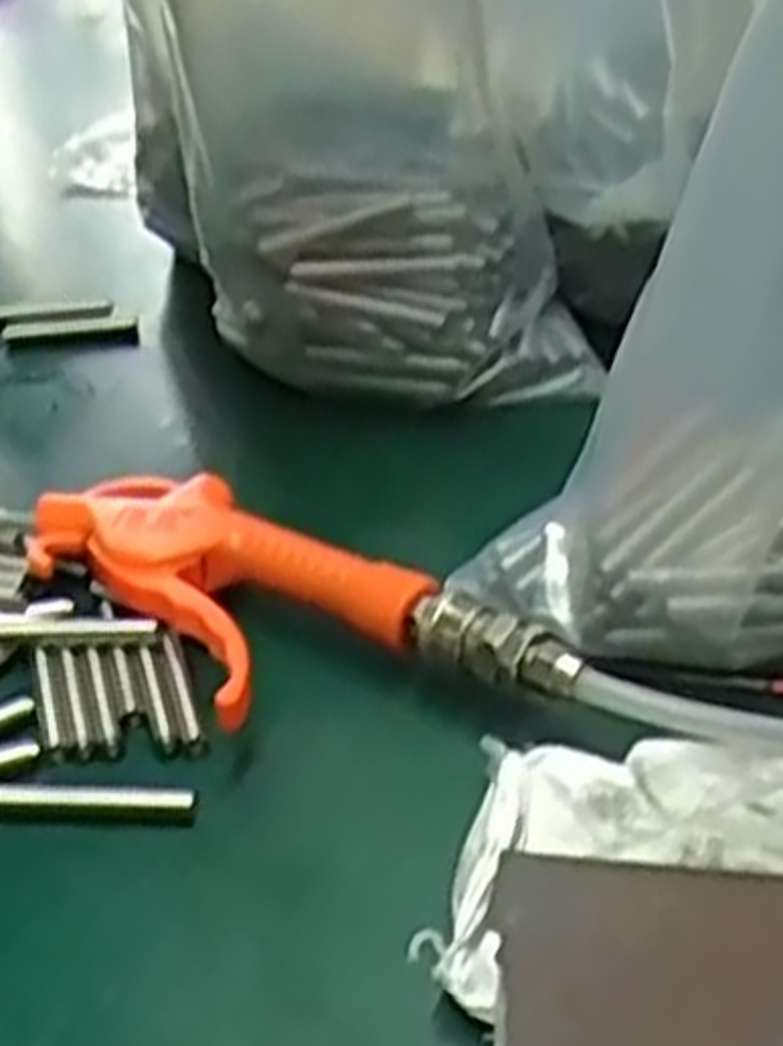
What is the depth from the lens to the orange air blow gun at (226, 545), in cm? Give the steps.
Opposite edges: (100, 482), (556, 694)
True size across the view ~ 15.1 cm
Apparent size = sqrt((556 - 100)**2 + (694 - 482)**2) = 503 px
Focal length ~ 1520 px
Depth = focal length * true size / apparent size = 1520 * 15.1 / 503 = 45.6 cm
